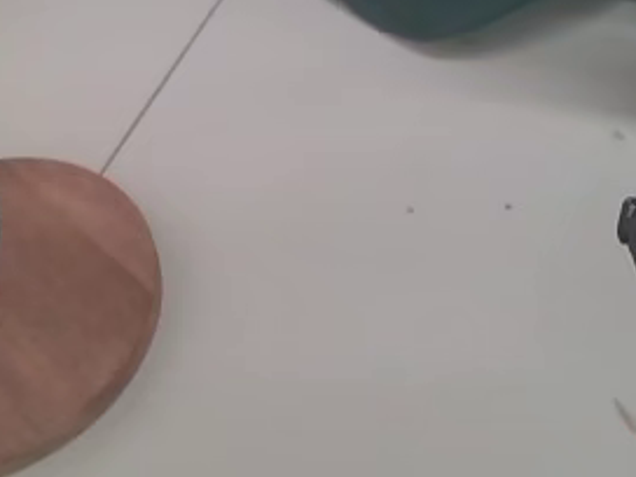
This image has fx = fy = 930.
The point at 54,349 is how far from the camera?
=> 0.329 metres
From where the camera sits, does the point at 29,466 lie nearer than the point at 412,40?
=> yep
Are the camera and the point at 506,78 separated by more than 0.97 metres?
=> nope
Is the point at 578,40 farther from the camera than the point at 10,305, or is it the other way around?
=> the point at 578,40
What distance is the point at 585,19 from the camera at?
=> 0.425 metres
